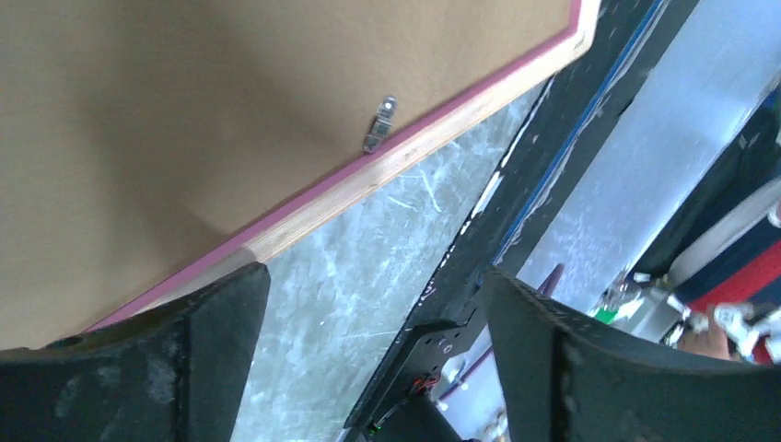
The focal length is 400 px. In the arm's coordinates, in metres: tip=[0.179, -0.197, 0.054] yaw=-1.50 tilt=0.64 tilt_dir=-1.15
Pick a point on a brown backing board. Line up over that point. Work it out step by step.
Brown backing board: at (185, 110)
Where the gripper would land: (329, 222)
Error right in the picture ≈ -0.042 m
Error up in the picture ≈ 0.059 m
Picture right, in the arm's axes = (cos(yaw), sin(yaw)) = (cos(-1.50), sin(-1.50)) = (0.071, -0.997)
Picture up, in the arm's axes = (-sin(yaw), cos(yaw)) = (0.997, 0.071)
Move = error right * picture right + error up * picture up = -0.042 * (0.071, -0.997) + 0.059 * (0.997, 0.071) = (0.056, 0.046) m
New position = tip + move = (0.179, -0.197) + (0.056, 0.046) = (0.235, -0.151) m
Length of the move = sqrt(0.056^2 + 0.046^2) = 0.072 m
Lined up before moving (within 0.02 m)? 0.072 >= 0.02, so no
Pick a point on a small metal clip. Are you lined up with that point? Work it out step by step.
Small metal clip: at (380, 124)
Where the gripper would land: (329, 222)
Error right in the picture ≈ 0.029 m
Error up in the picture ≈ 0.035 m
Picture right, in the arm's axes = (cos(yaw), sin(yaw)) = (cos(-1.50), sin(-1.50)) = (0.071, -0.997)
Picture up, in the arm's axes = (-sin(yaw), cos(yaw)) = (0.997, 0.071)
Move = error right * picture right + error up * picture up = 0.029 * (0.071, -0.997) + 0.035 * (0.997, 0.071) = (0.037, -0.026) m
New position = tip + move = (0.179, -0.197) + (0.037, -0.026) = (0.216, -0.223) m
Length of the move = sqrt(0.037^2 + (-0.026)^2) = 0.045 m
Lined up (within 0.02 m)? 0.045 >= 0.02, so no
